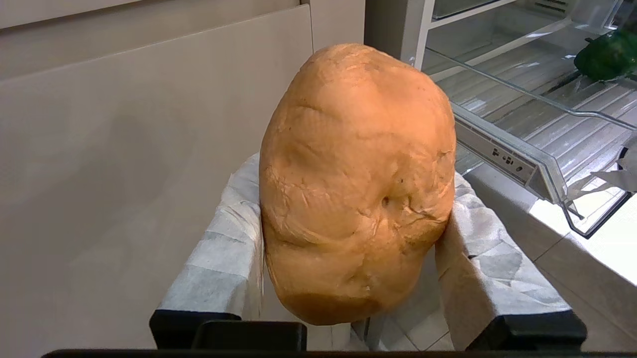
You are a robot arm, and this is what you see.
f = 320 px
Query: Estimate the camera's range to the orange-tan bread at (x=356, y=149). Roughly is fine.
Result: 10 centimetres.
Query: Which object, pixel (x=47, y=259) or pixel (x=338, y=148), has more distance to the camera?
Result: Pixel (x=47, y=259).
Query: I'm trying to tell which is farther from the camera, the drawer at (x=522, y=164) or pixel (x=250, y=30).
Result: The drawer at (x=522, y=164).
Query: In terms of distance to the camera, which is greater: pixel (x=591, y=63) or pixel (x=197, y=125)?
Result: Pixel (x=591, y=63).
Query: What's the distance from my viewpoint to pixel (x=391, y=233)? Roughly is fine.
Result: 11 centimetres.
Query: How far into the scene is pixel (x=459, y=218), counting from the camera? Roughly is fine.
Result: 11 centimetres.
Query: Now find how far the drawer at (x=522, y=164) is from the orange-tan bread at (x=356, y=149). Roughly is fine.
Result: 37 centimetres.
